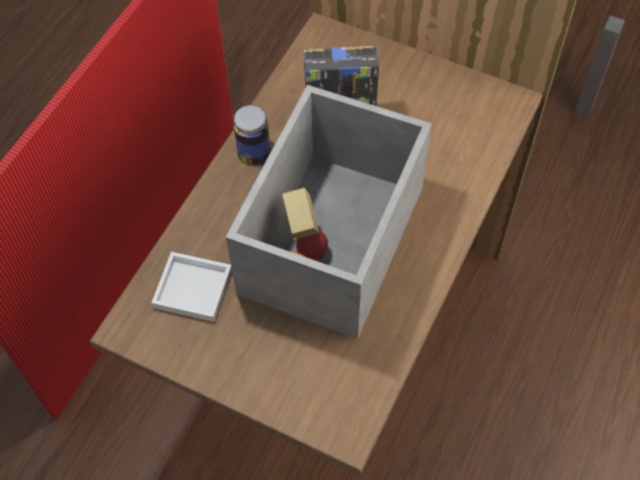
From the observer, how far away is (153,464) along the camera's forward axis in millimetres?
2486

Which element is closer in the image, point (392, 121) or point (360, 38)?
point (392, 121)

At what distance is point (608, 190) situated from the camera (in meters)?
2.916

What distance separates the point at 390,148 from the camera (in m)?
1.929

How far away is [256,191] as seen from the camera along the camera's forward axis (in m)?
1.758

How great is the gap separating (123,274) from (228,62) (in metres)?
0.951

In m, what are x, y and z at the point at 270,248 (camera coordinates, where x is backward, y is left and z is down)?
(-1.694, 0.088, 0.015)

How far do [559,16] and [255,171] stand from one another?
27.92 inches

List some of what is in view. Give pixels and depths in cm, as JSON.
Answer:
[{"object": "jar", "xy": [251, 135], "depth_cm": 196.9}, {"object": "tray", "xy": [192, 286], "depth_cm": 190.3}]

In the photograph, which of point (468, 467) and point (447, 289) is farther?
point (468, 467)

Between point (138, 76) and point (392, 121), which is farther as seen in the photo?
point (138, 76)

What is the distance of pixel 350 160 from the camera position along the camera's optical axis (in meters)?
2.019

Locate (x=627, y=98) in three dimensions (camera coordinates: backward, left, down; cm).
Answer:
(-310.1, -100.2, -46.1)

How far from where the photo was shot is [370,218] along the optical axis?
1.982 metres

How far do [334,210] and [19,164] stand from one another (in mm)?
648

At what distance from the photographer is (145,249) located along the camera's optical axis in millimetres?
2656

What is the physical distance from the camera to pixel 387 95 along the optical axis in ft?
7.071

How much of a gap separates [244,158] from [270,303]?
352mm
